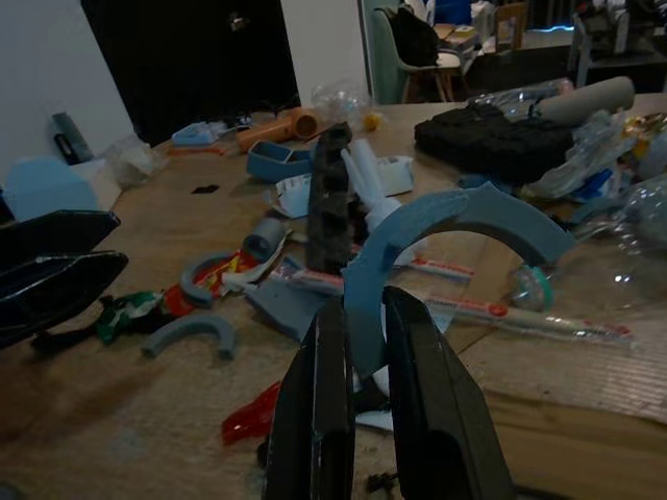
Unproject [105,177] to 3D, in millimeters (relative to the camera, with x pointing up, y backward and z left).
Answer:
(81, -524, 285)

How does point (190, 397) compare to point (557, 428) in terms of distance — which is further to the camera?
point (190, 397)

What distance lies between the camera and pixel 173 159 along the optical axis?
25.39 inches

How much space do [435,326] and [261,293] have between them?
0.193 meters

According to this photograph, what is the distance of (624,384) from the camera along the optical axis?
0.607ft

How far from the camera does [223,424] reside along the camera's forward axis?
0.206 m

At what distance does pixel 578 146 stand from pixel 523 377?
0.691 ft

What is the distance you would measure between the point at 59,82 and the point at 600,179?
0.964 metres

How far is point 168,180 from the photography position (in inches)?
22.20

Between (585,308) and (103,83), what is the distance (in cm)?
103.4

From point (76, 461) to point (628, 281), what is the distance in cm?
30.2

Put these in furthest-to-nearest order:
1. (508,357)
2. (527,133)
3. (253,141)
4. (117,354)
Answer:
(253,141) > (527,133) > (117,354) > (508,357)

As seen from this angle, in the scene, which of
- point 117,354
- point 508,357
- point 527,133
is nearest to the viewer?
point 508,357

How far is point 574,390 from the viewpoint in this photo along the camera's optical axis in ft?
0.617

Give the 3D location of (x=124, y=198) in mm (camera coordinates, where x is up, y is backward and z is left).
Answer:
(56, -533, 266)

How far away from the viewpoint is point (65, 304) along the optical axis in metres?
0.155

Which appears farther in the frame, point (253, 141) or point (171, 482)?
point (253, 141)

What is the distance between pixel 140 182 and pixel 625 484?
58.1cm

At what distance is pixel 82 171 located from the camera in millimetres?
502

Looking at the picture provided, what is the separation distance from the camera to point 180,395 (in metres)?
0.232

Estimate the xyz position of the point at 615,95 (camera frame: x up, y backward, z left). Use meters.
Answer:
(0.148, -0.425, -0.281)

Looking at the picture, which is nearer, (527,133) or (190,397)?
(190,397)

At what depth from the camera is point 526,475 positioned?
15.6 centimetres
